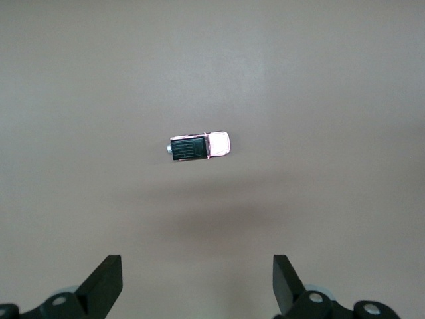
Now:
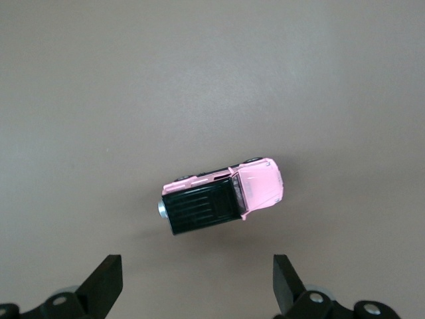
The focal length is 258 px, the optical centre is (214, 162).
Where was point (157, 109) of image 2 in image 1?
[172, 97]
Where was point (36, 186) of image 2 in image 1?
[101, 128]
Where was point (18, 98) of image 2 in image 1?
[100, 79]
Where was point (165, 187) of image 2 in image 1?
[171, 138]
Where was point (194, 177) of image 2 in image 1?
[187, 135]
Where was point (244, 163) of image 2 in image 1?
[212, 132]
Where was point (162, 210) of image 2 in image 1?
[169, 148]
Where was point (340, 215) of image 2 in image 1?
[257, 167]
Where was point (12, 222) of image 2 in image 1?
[85, 146]
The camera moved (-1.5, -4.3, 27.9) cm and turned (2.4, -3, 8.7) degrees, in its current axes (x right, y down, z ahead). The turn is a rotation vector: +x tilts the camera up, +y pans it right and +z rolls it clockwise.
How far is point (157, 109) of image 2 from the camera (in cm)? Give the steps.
Match in image 1: (172, 97)
Lens distortion: small
Without the rotation = (172, 97) rotated by (-2.4, 3, -8.7) degrees = (178, 115)
Disparity in x = 178 - 157 = 21 px
Pixels from centre = 178 - 214 = -36 px
Depth = (focal length * move right - pixels from centre * move ahead) / disparity = (258 * (-1.5) - (-36) * 27.9) / 21 = (-387 - (-1004.4)) / 21 = 617.4 / 21 = 29.4 cm
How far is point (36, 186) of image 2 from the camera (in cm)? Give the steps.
Match in image 1: (101, 128)
Lens distortion: small
Without the rotation = (101, 128) rotated by (-2.4, 3, -8.7) degrees = (114, 156)
Disparity in x = 114 - 36 = 78 px
Pixels from centre = 114 - 214 = -100 px
Depth = (focal length * move right - pixels from centre * move ahead) / disparity = (258 * (-1.5) - (-100) * 27.9) / 78 = (-387 - (-2790)) / 78 = 2403 / 78 = 30.8 cm
